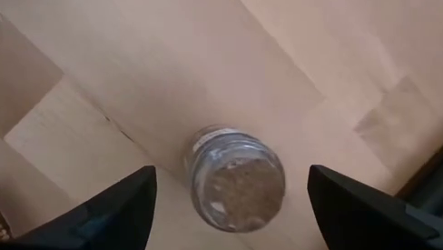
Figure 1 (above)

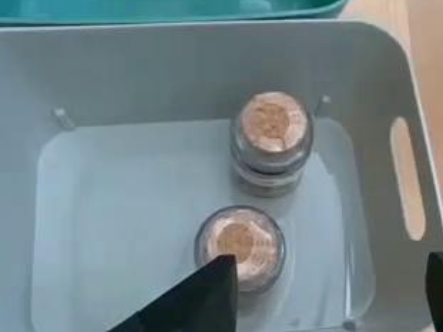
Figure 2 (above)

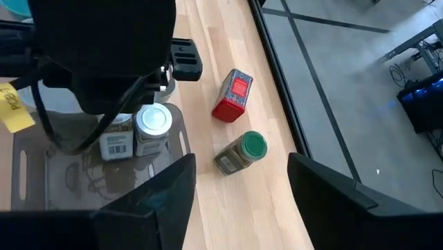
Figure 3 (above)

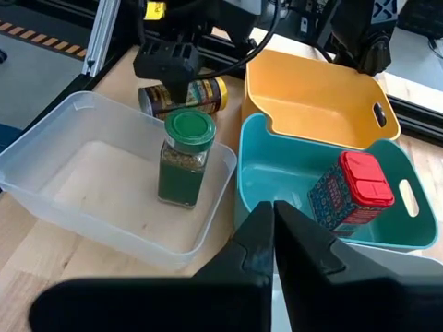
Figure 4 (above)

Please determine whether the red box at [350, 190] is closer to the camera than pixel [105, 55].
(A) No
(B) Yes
(B)
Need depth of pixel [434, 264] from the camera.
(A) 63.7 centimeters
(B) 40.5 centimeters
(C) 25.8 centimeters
(C)
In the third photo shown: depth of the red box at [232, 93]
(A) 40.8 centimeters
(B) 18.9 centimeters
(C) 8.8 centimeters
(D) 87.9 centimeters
(A)
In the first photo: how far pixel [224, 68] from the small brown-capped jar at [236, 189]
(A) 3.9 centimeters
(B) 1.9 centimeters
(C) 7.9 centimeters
(C)
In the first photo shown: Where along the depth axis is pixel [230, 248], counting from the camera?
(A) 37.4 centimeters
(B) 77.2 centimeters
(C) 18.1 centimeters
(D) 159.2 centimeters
(C)
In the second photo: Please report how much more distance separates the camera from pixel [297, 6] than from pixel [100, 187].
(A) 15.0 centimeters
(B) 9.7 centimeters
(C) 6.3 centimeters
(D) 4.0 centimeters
(D)
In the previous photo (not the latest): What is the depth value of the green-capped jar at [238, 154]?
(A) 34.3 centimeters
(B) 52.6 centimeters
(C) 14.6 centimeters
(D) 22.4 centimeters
(A)
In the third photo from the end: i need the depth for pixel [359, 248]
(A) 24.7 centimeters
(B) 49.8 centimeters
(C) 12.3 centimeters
(A)
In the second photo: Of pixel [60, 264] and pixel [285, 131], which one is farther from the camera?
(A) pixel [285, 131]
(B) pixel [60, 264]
(B)
